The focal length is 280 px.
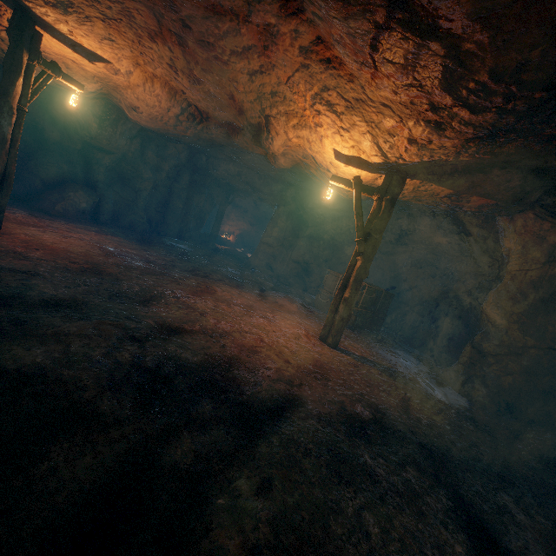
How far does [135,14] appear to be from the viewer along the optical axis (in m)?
5.54

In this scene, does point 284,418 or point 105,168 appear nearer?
point 284,418

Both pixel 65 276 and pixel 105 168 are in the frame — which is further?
pixel 105 168

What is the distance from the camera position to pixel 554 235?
6539 mm

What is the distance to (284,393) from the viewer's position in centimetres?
432

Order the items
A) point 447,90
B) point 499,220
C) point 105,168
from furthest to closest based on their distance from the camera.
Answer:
point 105,168 > point 499,220 > point 447,90

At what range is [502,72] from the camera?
9.65 ft

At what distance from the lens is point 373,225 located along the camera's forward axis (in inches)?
275

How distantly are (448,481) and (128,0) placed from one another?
30.6 feet

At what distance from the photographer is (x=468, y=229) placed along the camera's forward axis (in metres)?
9.41

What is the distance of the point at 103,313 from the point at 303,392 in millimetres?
3558

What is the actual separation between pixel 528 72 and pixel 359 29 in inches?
71.9

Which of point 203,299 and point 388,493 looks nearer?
point 388,493

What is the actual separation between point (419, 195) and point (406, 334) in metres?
6.33

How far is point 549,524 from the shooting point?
3.55m

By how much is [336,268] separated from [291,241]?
309 centimetres

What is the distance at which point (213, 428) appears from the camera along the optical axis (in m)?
3.09

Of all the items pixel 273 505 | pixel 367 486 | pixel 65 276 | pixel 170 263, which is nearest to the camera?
pixel 273 505

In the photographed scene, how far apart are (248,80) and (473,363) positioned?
9.01 metres

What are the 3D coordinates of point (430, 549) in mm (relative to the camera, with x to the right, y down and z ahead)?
(1365, 2430, 2488)

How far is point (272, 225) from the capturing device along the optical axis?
15.9m

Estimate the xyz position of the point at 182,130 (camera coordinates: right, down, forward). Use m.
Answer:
(-3.56, -5.45, 10.30)

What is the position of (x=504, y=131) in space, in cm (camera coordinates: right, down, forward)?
(353, -228, 433)
